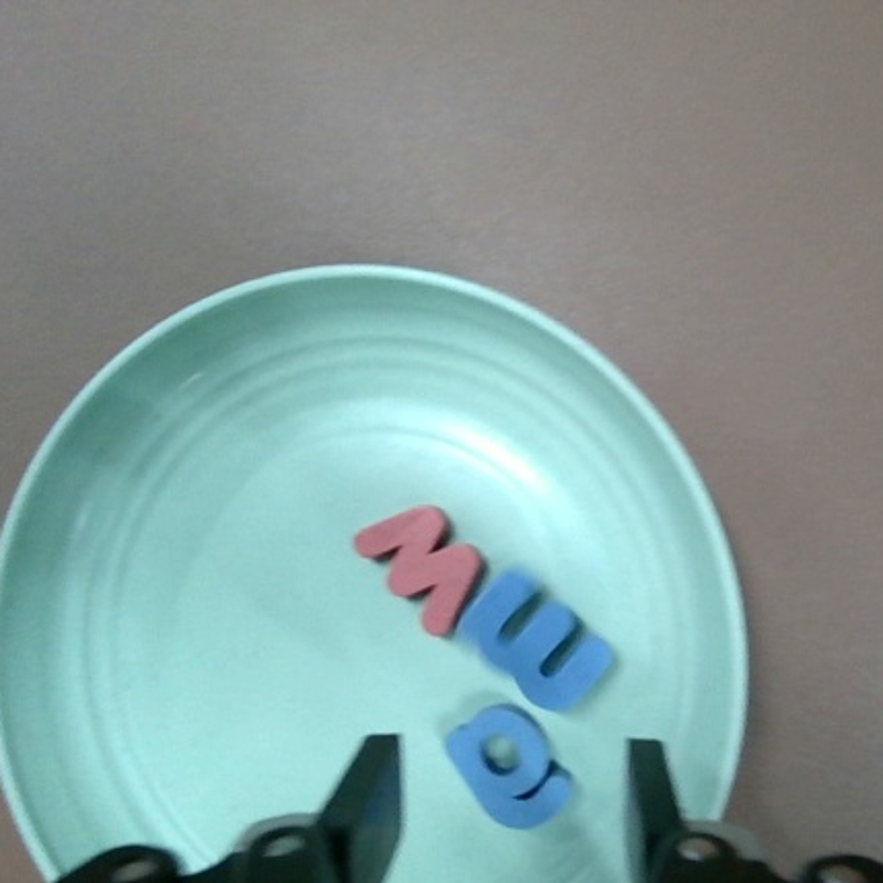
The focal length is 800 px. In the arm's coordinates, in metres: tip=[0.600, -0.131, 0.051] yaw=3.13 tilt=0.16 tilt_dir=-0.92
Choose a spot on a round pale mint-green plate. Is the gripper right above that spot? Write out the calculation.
Round pale mint-green plate: at (196, 649)
Where the gripper would land: (541, 744)
Gap right in the image: about -0.098 m
Gap up in the image: about 0.025 m
Image right, in the arm's axes = (cos(yaw), sin(yaw)) = (cos(3.13), sin(3.13)) = (-1.000, 0.012)
Image up, in the arm's axes = (-sin(yaw), cos(yaw)) = (-0.012, -1.000)
Move = gap right * image right + gap up * image up = -0.098 * (-1.000, 0.012) + 0.025 * (-0.012, -1.000) = (0.098, -0.026) m
Goal = tip + move = (0.600, -0.131) + (0.098, -0.026) = (0.698, -0.157) m
Length of the move = sqrt(0.098^2 + (-0.026)^2) = 0.101 m
Lined up (within 0.02 m)? 0.101 >= 0.02, so no
